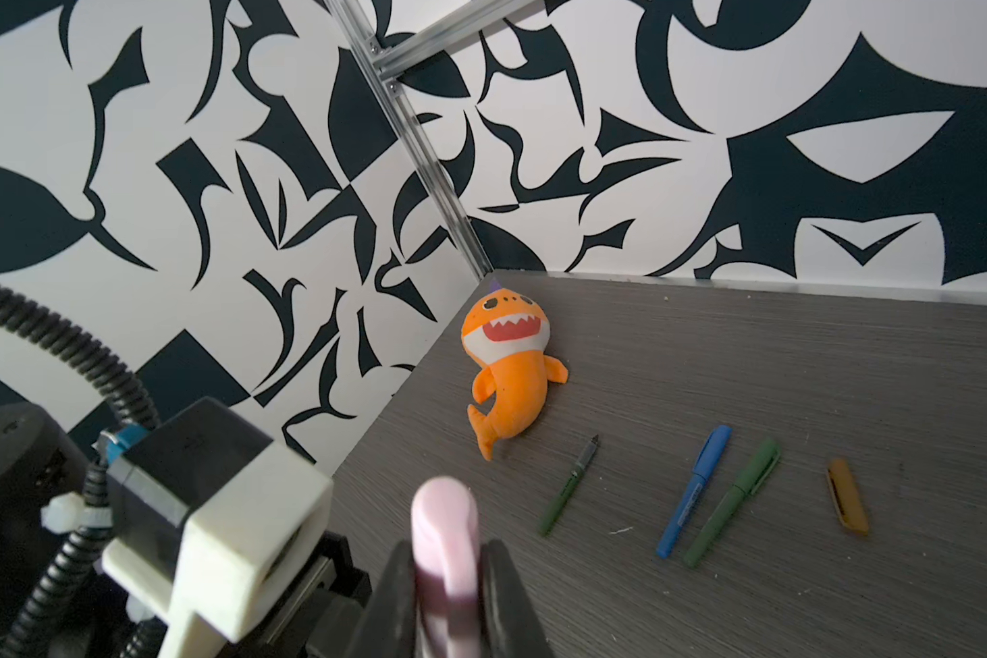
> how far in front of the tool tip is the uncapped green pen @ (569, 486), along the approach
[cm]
About 29.3 cm
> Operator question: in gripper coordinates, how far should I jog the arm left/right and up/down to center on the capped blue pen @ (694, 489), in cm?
23.3 cm to the right, 25.1 cm down
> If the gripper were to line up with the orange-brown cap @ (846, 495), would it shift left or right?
Right
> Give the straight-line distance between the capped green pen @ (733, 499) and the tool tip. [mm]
About 416 mm
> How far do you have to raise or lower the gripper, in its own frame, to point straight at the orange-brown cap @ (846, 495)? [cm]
20.6 cm down
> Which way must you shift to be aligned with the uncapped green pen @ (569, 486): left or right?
Right
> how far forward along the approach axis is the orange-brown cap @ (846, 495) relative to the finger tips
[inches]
About 7.7 in
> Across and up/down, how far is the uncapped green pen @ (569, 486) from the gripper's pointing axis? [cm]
13.3 cm to the right, 30.0 cm down
